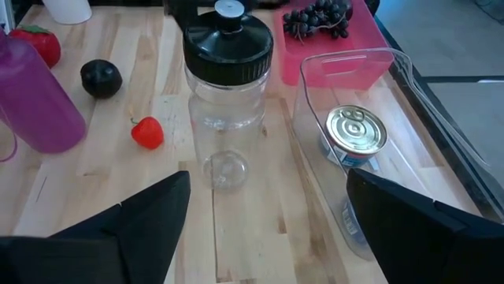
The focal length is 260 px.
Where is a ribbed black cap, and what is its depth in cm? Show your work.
Location: (228, 39)
Edge pixels: (197, 17), (258, 78)
Size in the image = sqrt((258 - 197)**2 + (78 - 17)**2) = 86 px
Actual size ~ 6.8 cm
Distance from the camera = focal length * actual size / size in the image = 260 * 6.8 / 86 = 20.6 cm
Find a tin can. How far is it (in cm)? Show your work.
Location: (356, 130)
Edge pixels: (344, 166), (363, 108)
Size in the image = sqrt((363 - 344)**2 + (166 - 108)**2) = 61 px
Actual size ~ 9.1 cm
Distance from the camera = focal length * actual size / size in the image = 260 * 9.1 / 61 = 38.8 cm
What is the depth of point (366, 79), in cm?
44.1
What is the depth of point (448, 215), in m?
0.066
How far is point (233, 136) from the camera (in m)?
0.264
